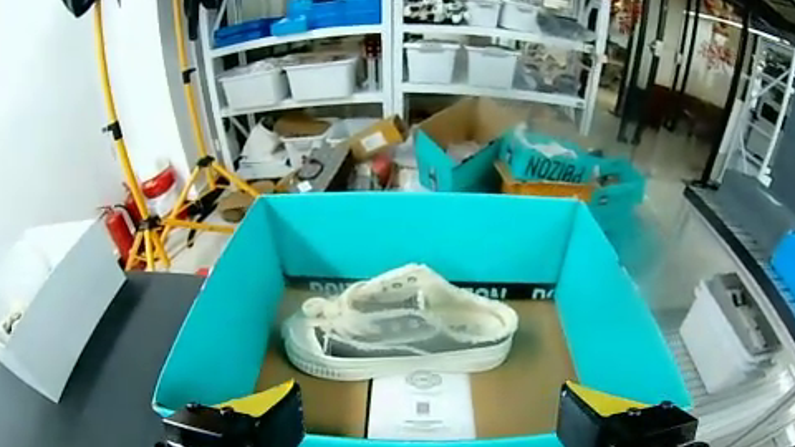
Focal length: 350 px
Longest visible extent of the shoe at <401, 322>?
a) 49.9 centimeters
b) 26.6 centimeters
b)
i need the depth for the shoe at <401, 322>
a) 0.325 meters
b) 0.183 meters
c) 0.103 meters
a)
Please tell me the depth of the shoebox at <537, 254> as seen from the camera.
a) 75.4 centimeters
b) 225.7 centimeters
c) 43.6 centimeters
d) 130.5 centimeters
c)
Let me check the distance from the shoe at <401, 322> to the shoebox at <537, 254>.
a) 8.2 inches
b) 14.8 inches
a)
